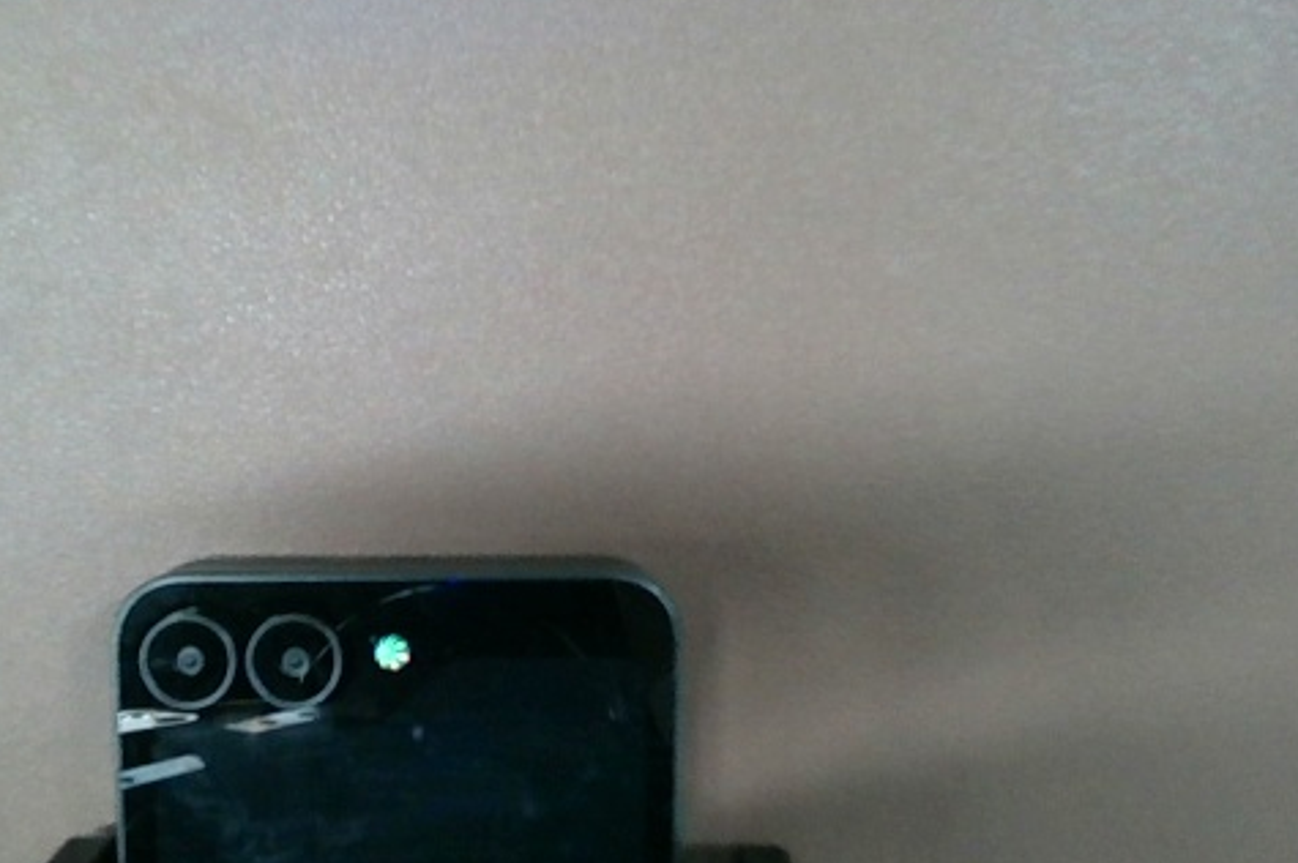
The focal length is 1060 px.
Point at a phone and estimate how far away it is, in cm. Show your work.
Pixel: (400, 768)
Edge pixels: (121, 849), (673, 849)
Size in pixels = 673 - 121 = 552 px
Physical size: about 6.9 cm
Depth = focal length * physical size / size in pixels = 1060 * 6.9 / 552 = 13.2 cm
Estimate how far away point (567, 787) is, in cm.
13.1
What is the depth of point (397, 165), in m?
0.143
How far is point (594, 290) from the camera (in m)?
0.144
